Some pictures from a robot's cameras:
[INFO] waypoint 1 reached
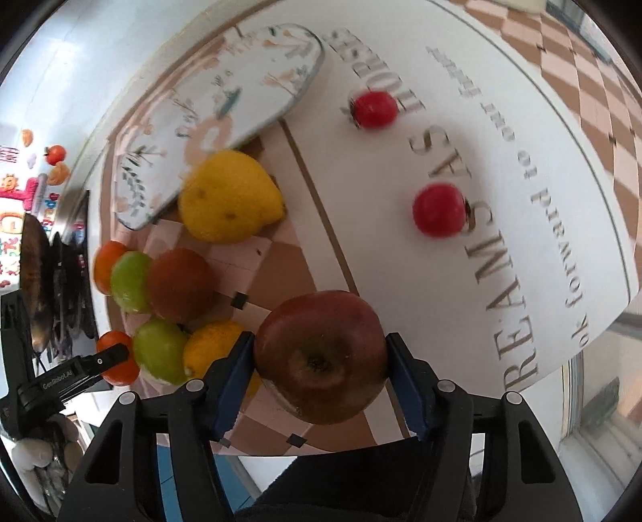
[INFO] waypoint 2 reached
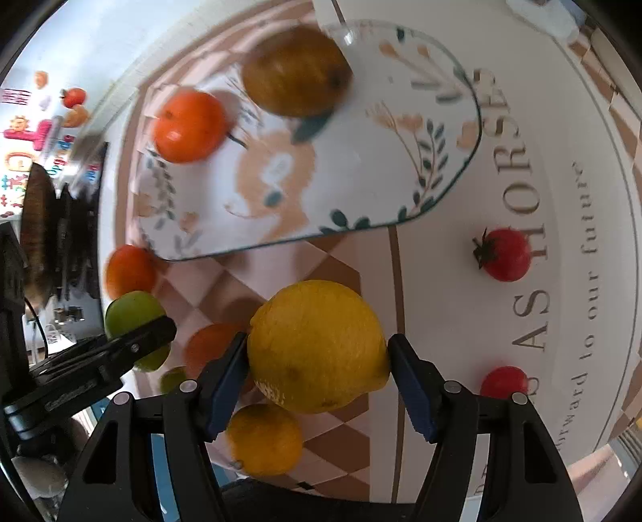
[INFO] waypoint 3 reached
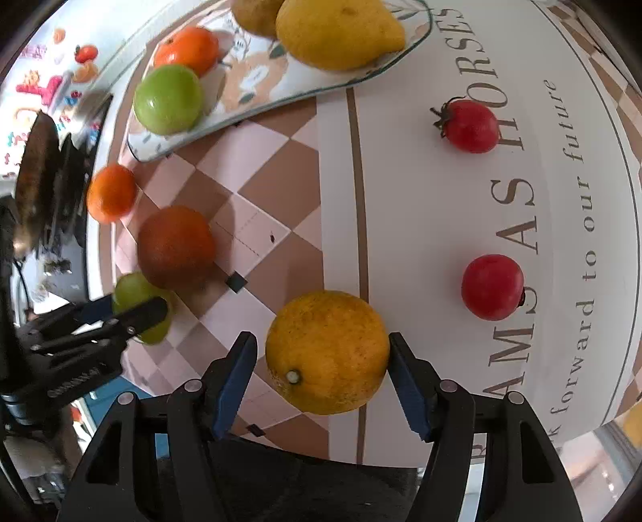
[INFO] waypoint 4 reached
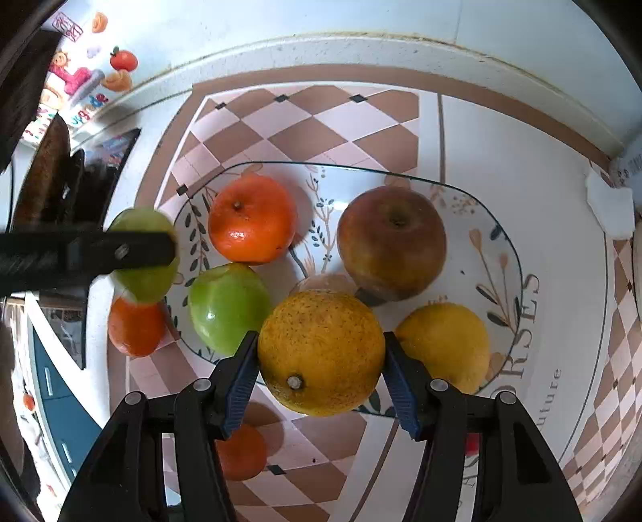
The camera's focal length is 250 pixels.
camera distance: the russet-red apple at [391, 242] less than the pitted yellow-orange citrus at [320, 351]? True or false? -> false
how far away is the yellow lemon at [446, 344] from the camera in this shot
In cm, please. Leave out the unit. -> 10.0
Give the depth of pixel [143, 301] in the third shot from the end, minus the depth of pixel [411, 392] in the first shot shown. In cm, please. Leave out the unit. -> 6.9
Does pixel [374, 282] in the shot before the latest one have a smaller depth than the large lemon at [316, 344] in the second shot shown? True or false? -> false
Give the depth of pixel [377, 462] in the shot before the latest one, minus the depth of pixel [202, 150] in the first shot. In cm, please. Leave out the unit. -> -6.6
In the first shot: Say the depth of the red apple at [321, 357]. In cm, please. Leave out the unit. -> 8.9
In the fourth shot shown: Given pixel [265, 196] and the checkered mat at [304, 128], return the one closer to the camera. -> pixel [265, 196]
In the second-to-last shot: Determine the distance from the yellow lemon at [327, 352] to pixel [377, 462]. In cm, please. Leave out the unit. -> 12.0
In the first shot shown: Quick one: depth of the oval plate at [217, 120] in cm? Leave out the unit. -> 19.3
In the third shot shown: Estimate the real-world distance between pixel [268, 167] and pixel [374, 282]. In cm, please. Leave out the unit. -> 9.6
